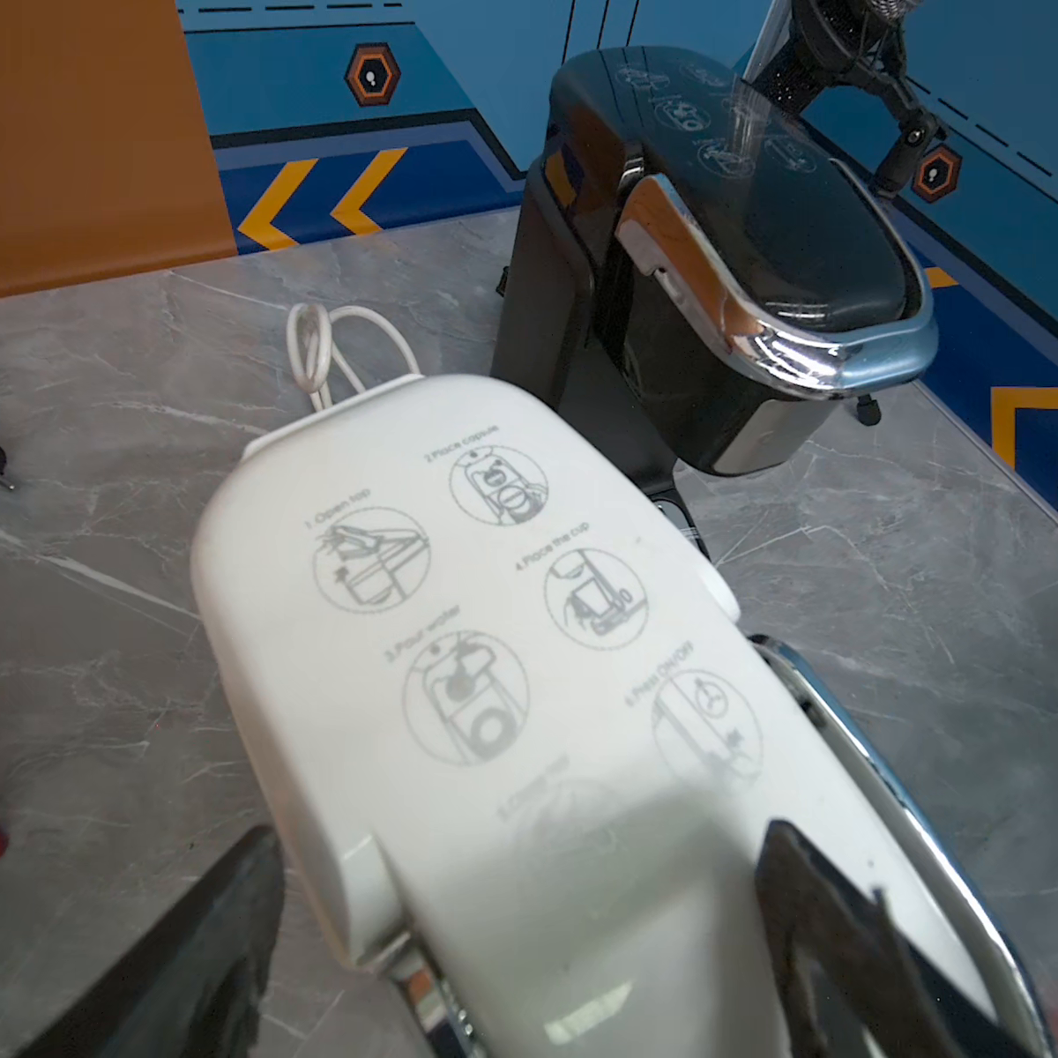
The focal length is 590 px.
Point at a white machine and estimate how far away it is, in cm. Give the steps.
Position in the image: (533, 747)
Edges: (366, 967), (785, 648)
Apparent span = √((785 − 366)² + (967 − 648)²) = 527 px
Actual span ≈ 9.8 cm
Distance from the camera = focal length × actual span / apparent span = 590 × 9.8 / 527 = 11.0 cm
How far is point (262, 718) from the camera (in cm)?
10.5
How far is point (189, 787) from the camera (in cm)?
30.1
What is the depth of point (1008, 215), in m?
0.54
